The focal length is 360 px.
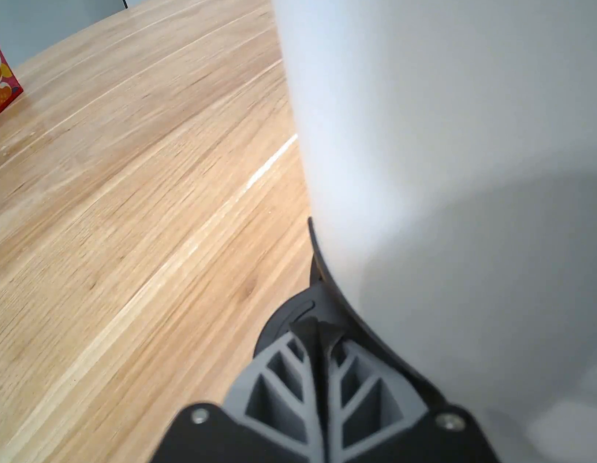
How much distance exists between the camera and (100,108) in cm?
35.2

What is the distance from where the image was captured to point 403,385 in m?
0.08

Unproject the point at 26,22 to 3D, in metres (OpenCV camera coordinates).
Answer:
(-1.351, -1.037, 1.546)

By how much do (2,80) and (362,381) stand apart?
61.8 cm

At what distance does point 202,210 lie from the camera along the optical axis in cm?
20.9

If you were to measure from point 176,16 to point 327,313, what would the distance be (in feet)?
2.21

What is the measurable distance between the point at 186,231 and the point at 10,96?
481 millimetres

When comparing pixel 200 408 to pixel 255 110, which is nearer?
pixel 200 408

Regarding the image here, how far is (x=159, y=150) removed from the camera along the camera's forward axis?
0.878ft

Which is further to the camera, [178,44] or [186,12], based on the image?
[186,12]

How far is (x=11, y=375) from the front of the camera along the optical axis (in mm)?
151

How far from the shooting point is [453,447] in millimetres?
58

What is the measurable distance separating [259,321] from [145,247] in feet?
0.28

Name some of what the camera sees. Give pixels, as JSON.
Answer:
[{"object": "black pedal", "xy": [291, 314]}]

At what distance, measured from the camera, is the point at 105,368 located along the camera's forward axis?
147mm

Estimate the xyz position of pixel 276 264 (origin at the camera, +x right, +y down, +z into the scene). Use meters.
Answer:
(-0.011, 0.015, 0.171)

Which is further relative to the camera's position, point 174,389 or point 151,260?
point 151,260

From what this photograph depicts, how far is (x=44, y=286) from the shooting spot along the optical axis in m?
0.19
